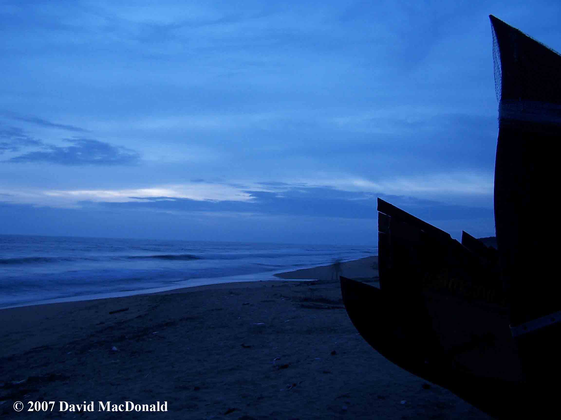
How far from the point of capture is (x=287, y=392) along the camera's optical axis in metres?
3.49

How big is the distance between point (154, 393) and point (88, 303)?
7.17 m

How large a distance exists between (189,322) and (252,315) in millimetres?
1113

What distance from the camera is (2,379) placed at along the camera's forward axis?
4301 mm

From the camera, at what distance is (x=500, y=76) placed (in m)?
2.08

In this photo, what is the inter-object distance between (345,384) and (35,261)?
27.4m

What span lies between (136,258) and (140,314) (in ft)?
88.2

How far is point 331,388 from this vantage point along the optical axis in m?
3.54

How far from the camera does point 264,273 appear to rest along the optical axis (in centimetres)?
2119

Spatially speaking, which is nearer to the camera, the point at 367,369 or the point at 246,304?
the point at 367,369

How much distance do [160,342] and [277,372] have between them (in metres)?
2.27

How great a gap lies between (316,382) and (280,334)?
6.44 feet

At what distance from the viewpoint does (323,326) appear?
6.06 m

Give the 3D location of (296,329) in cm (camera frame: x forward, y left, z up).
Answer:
(590, -25, -183)

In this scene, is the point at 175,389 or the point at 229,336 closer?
the point at 175,389

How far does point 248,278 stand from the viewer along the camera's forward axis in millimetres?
17781

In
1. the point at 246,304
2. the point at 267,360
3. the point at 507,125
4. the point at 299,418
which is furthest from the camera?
the point at 246,304

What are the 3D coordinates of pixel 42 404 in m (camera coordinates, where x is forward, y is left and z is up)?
(3.54, 2.18, -1.79)

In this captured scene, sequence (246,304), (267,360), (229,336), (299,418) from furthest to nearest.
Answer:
(246,304), (229,336), (267,360), (299,418)

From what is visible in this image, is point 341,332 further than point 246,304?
No

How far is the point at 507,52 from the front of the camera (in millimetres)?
2021

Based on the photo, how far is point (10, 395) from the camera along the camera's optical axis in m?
3.82

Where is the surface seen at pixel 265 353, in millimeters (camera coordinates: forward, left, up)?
(4707, 189, -1756)
